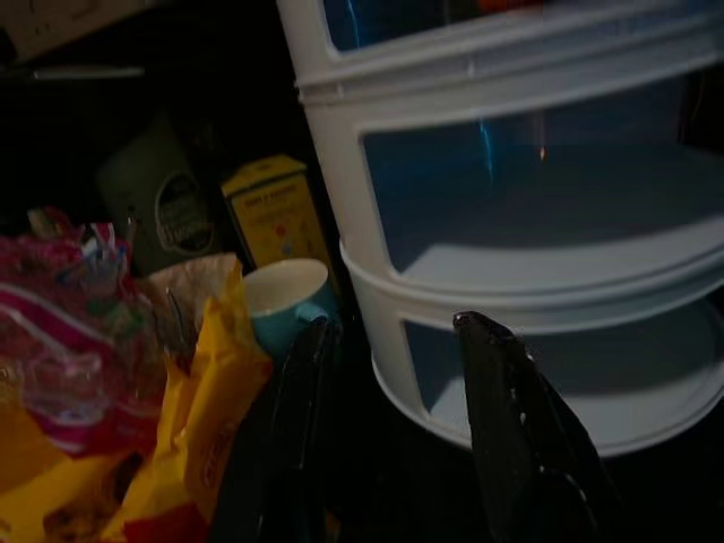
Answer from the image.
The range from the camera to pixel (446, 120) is 19.4 cm.
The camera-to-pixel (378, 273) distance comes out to 27.9 cm.
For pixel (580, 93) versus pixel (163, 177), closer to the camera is pixel (580, 93).
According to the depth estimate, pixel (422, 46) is 18.9 cm from the camera.
